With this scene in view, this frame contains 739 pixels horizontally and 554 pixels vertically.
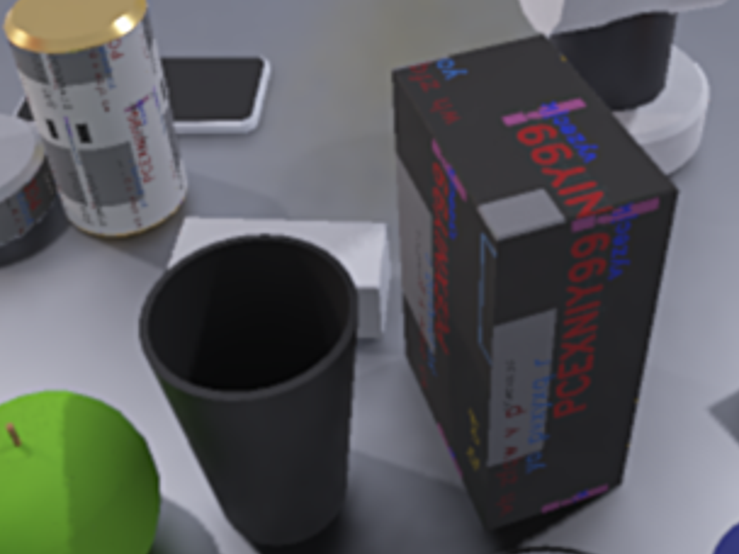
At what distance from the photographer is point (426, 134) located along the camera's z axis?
329mm

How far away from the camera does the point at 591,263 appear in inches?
12.18

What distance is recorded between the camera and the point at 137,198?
511 millimetres

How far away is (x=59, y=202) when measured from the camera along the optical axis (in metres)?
0.551

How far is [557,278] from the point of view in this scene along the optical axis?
1.013 feet

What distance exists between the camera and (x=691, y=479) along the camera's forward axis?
0.413m

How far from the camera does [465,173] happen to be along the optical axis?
0.308 m

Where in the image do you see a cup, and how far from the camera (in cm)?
(256, 341), 40.1 cm

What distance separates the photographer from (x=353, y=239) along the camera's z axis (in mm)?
468
